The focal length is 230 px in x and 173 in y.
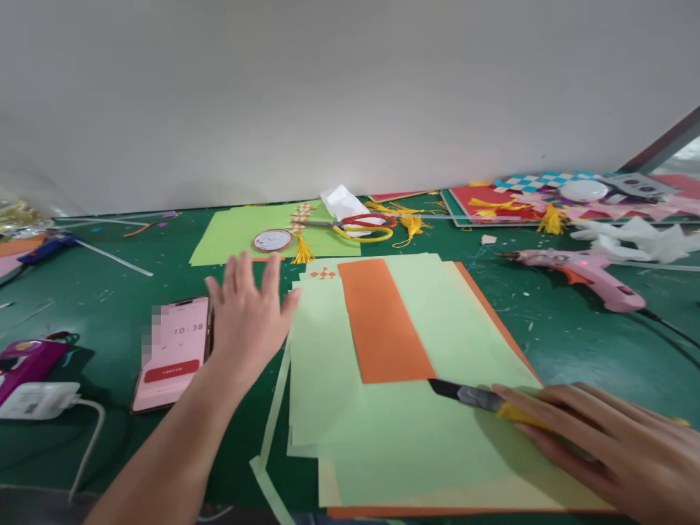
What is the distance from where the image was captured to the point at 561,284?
342 millimetres

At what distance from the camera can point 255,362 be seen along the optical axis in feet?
0.648

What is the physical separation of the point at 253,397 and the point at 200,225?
1.424 feet

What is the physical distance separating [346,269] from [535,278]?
25.5 centimetres

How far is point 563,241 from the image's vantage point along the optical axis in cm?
40.6

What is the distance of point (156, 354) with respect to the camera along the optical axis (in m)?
0.239

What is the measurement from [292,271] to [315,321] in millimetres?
115

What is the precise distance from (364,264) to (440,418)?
0.243 metres

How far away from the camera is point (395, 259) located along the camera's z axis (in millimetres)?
372

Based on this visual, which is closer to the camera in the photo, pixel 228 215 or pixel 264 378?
pixel 264 378

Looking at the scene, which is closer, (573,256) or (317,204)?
(573,256)

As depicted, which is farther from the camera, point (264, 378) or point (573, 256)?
point (573, 256)

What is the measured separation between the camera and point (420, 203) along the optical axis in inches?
19.56

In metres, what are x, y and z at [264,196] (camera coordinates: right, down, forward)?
(-0.206, -0.209, 0.516)

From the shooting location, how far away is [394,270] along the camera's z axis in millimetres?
350

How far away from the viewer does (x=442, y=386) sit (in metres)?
0.238

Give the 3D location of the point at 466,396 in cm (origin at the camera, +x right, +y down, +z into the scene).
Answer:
(10.6, 16.7, 23.0)

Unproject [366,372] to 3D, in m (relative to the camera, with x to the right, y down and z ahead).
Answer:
(0.015, 0.155, 0.245)

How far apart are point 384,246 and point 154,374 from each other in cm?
38.5

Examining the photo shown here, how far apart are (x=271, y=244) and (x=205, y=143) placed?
1.453 ft

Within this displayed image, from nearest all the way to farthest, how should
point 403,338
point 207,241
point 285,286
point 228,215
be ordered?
1. point 403,338
2. point 285,286
3. point 207,241
4. point 228,215

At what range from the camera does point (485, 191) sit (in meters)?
0.491

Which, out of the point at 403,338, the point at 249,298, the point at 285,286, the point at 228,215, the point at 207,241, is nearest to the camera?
the point at 249,298
